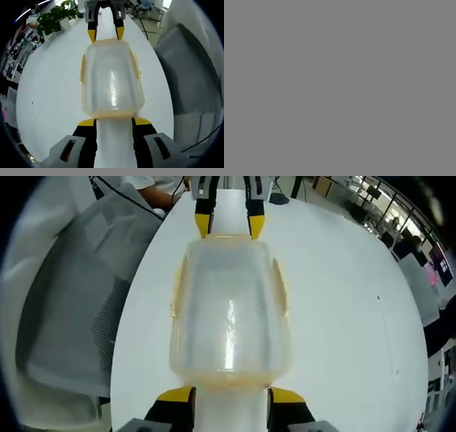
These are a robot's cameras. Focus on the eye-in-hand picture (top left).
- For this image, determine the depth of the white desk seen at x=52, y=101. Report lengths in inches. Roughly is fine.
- 8 inches, roughly.
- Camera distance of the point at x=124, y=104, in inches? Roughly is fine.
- Maybe 7 inches.
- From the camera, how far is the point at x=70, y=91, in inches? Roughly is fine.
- Around 8 inches.
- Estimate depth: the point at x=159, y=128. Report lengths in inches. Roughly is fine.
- Around 6 inches.
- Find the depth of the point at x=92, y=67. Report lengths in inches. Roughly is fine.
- Approximately 9 inches.
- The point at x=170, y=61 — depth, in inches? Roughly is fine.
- Somewhere near 8 inches.
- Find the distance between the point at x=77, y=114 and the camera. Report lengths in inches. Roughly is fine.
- It's about 7 inches away.
